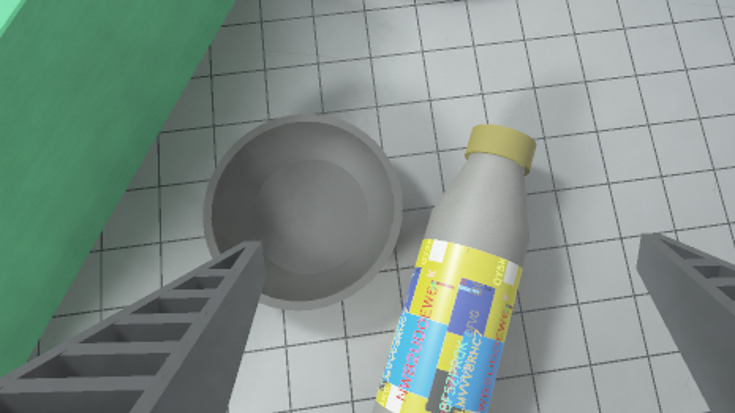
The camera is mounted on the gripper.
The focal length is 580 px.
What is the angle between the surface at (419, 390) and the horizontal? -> around 20°
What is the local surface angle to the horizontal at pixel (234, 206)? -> around 48°
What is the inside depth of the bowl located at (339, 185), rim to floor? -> around 2.0 centimetres
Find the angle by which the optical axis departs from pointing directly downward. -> around 10°
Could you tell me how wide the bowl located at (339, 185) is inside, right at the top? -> around 7.9 centimetres
